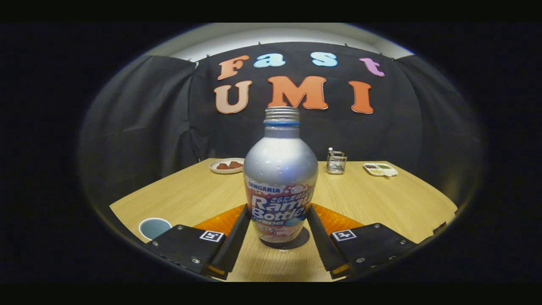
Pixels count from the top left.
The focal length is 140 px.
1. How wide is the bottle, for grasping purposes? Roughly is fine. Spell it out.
sixty millimetres
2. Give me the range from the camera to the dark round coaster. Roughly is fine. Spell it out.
one hundred ninety-five millimetres
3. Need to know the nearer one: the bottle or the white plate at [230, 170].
the bottle
